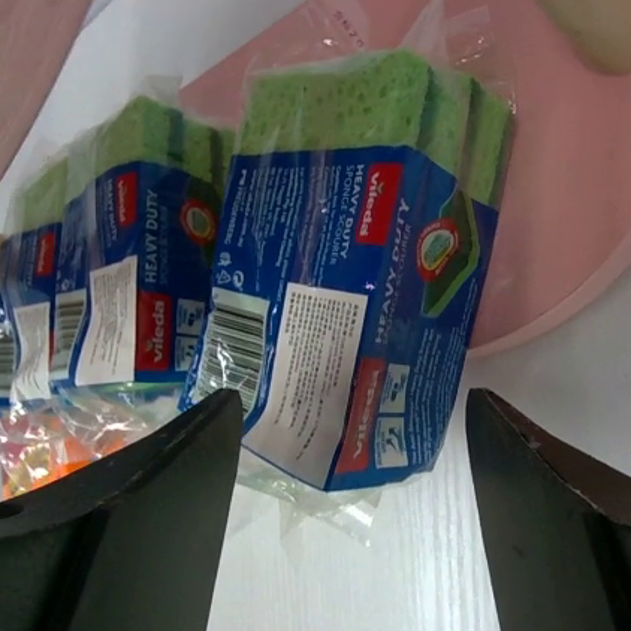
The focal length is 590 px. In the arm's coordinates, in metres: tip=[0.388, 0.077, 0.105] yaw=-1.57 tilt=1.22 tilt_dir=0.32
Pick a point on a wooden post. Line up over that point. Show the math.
Wooden post: pixel (618, 6)
Going straight down, the gripper lands at: (372, 403)
Offset right in the image ≈ 0.067 m
Offset up in the image ≈ 0.099 m
Image right, in the arm's axes = (cos(yaw), sin(yaw)) = (cos(-1.57), sin(-1.57)) = (0.001, -1.000)
Image up, in the arm's axes = (-sin(yaw), cos(yaw)) = (1.000, 0.001)
Move = offset right · image right + offset up · image up = 0.067 · (0.001, -1.000) + 0.099 · (1.000, 0.001) = (0.099, -0.067) m
Target = tip + move = (0.388, 0.077) + (0.099, -0.067) = (0.487, 0.010) m
Distance to move = √(0.099² + (-0.067)²) = 0.120 m
Already lined up (within 0.02 m)? 0.120 ≥ 0.02, so no
